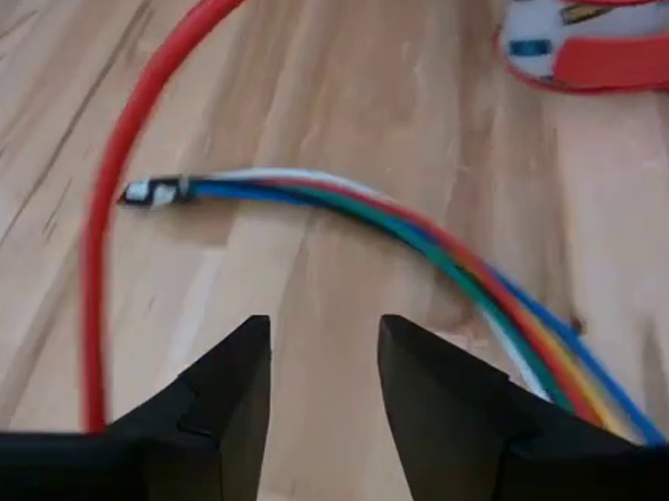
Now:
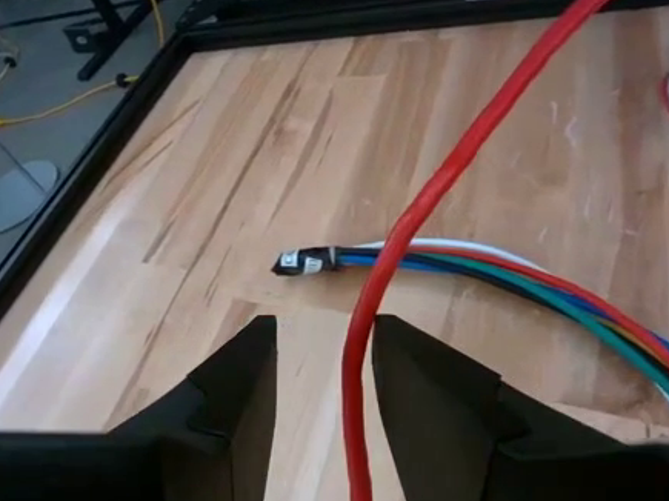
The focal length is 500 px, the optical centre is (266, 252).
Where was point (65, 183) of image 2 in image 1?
out of view
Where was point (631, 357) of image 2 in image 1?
[459, 280]
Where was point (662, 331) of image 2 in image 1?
[484, 257]
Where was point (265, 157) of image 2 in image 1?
[115, 79]
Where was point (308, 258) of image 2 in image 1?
[158, 190]
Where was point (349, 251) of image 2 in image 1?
[204, 182]
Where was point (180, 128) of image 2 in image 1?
[14, 39]
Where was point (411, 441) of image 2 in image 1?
on the gripper
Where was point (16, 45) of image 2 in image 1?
out of view
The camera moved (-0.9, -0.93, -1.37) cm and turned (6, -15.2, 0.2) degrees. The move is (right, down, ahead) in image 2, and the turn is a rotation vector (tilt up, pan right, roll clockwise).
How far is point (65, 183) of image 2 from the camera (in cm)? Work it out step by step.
Same point in image 1: out of view, so can't triangulate
Depth ≈ 42.9 cm
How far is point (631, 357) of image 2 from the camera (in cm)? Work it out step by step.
Same point in image 1: (459, 280)
Lens distortion: small
Corrected for the turn = (459, 280) rotated by (-6, 15.2, -0.2) degrees = (638, 341)
Shift in y = 341 - 357 = -16 px
Pixels from centre = 341 - 252 = 89 px
Depth = (focal length × move down - pixels from centre × move ahead) / shift = (500 × (-0.93) - 89 × (-1.37)) / (-16) = (-465 - (-121.93)) / (-16) = -343.07 / (-16) = 21.4 cm
